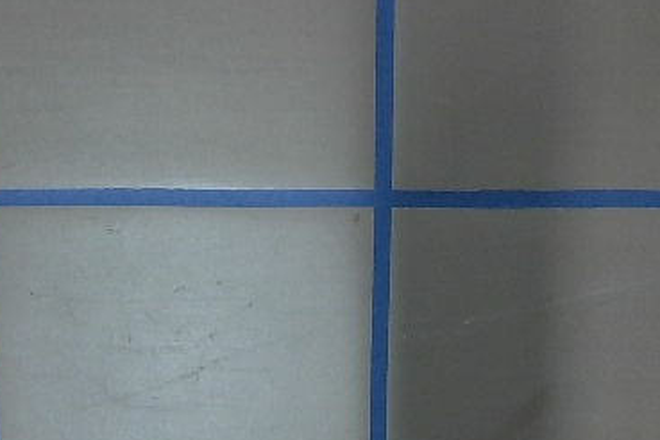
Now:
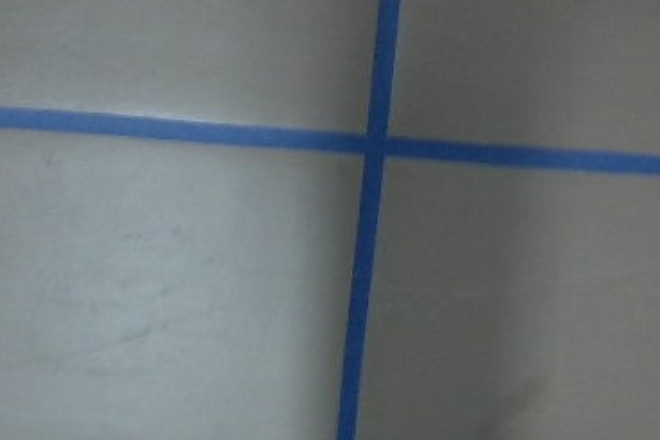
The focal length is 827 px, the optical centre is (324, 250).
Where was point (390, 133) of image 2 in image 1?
[395, 187]
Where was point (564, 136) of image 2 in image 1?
[546, 178]
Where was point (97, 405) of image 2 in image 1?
[161, 438]
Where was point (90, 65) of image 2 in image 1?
[140, 148]
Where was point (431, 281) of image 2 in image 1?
[443, 311]
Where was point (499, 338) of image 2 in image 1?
[507, 357]
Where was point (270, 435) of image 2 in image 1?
out of view
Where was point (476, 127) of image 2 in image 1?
[469, 176]
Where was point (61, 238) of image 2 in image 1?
[123, 295]
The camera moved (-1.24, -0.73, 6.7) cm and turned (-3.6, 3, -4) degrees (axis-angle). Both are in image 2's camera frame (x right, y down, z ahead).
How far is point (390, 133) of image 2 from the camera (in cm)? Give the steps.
Match in image 1: (395, 187)
Lens distortion: small
Corrected for the turn = (395, 187) rotated by (3.6, -3, 4) degrees = (358, 138)
Parallax in x = 358 - 390 = -32 px
Pixels from centre = 358 - 324 = 34 px
Depth = (focal length * move right - pixels from centre * move ahead) / parallax = (827 * (-1.24) - 34 * 6.7) / (-32) = (-1025.48 - 227.8) / (-32) = -1253.28 / (-32) = 39.2 cm
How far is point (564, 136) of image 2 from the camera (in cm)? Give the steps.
Match in image 1: (546, 178)
Lens distortion: small
Corrected for the turn = (546, 178) rotated by (3.6, -3, 4) degrees = (508, 141)
Parallax in x = 508 - 564 = -56 px
Pixels from centre = 508 - 324 = 184 px
Depth = (focal length * move right - pixels from centre * move ahead) / parallax = (827 * (-1.24) - 184 * 6.7) / (-56) = (-1025.48 - 1232.8) / (-56) = -2258.28 / (-56) = 40.3 cm
